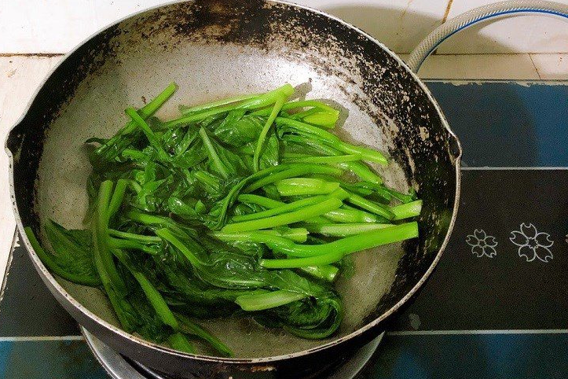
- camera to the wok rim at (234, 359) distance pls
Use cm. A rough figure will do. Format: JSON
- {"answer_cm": 57}
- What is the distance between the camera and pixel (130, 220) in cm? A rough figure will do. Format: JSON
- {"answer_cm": 73}
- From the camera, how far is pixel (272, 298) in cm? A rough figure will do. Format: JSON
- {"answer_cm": 68}
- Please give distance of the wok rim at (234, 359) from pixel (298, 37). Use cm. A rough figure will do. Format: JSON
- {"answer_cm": 33}
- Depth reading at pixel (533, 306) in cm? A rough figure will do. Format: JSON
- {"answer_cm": 75}
